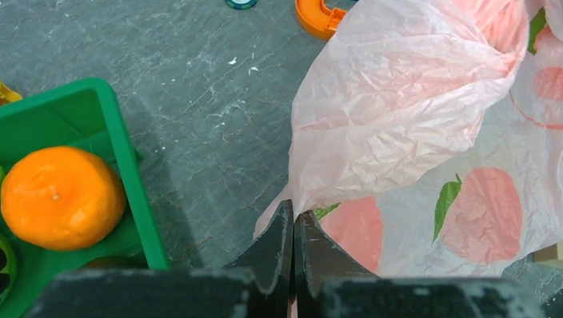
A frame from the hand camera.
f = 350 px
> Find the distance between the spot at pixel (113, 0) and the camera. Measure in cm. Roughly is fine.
41 cm
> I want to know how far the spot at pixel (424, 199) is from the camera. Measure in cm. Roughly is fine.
21 cm
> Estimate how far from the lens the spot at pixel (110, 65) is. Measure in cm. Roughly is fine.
37 cm
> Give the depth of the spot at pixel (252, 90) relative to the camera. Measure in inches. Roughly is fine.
14 in
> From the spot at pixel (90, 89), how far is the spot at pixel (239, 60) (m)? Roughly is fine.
0.15 m
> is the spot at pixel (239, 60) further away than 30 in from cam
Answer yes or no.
No
